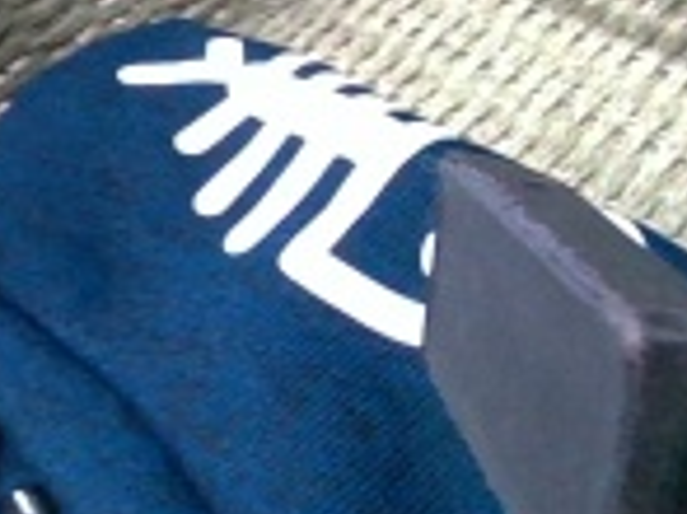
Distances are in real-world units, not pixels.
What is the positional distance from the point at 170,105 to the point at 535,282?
211mm

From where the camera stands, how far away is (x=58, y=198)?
269 mm

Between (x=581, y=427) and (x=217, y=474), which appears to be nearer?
(x=581, y=427)

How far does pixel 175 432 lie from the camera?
8.94 inches

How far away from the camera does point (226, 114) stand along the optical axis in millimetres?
284

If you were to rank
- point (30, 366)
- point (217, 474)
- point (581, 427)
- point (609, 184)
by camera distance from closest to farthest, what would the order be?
point (581, 427) < point (217, 474) < point (30, 366) < point (609, 184)

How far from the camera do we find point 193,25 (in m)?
0.313

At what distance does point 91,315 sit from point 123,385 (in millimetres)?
25

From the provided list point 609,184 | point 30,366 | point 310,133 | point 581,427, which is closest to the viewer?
point 581,427

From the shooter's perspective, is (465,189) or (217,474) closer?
(465,189)

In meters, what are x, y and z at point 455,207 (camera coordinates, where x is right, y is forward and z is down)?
(0.010, 0.105, -0.005)

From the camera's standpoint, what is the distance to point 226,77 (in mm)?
292

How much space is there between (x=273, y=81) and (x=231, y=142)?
23mm

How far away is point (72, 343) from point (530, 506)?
0.574 feet

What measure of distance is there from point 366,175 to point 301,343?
0.046 meters

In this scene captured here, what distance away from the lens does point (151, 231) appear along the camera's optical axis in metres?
0.268

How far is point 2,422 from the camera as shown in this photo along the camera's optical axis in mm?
242

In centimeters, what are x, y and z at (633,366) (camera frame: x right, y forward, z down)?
(1.9, 7.9, 0.7)

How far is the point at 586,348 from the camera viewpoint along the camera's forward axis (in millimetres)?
84

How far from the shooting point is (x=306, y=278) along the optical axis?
239 mm

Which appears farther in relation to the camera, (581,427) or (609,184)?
(609,184)

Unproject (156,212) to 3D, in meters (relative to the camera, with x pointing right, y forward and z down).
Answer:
(-0.050, 0.272, -0.012)
